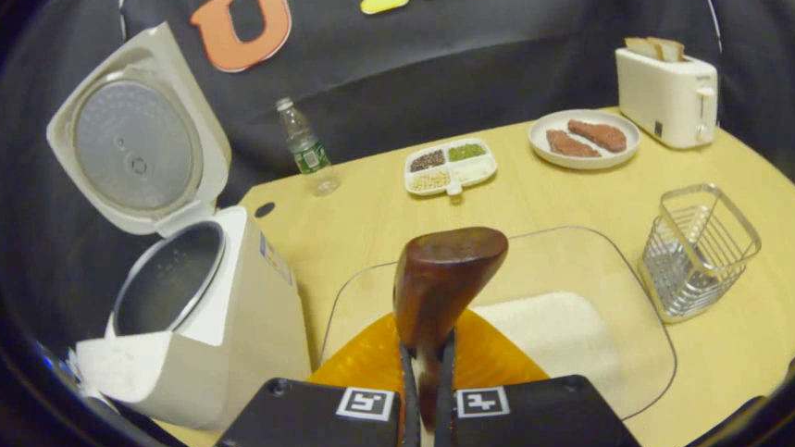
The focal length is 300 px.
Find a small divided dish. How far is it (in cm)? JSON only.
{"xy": [447, 174], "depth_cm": 50.4}
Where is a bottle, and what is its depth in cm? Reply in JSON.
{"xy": [304, 144], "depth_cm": 52.5}
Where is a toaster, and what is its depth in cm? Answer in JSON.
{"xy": [665, 89], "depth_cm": 32.6}
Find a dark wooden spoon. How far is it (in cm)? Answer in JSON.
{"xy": [452, 274], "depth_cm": 7.9}
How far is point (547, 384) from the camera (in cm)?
6.3
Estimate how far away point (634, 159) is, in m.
0.393
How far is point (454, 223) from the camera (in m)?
0.407
